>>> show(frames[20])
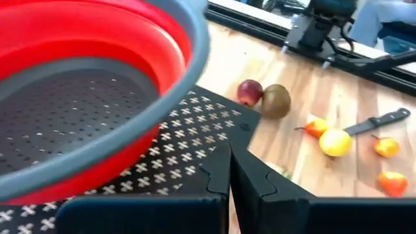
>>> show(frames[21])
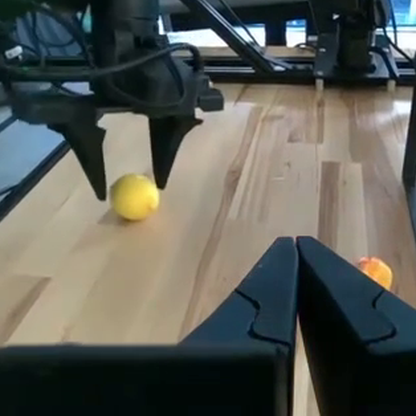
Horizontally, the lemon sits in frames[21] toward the left.
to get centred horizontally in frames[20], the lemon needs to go left.
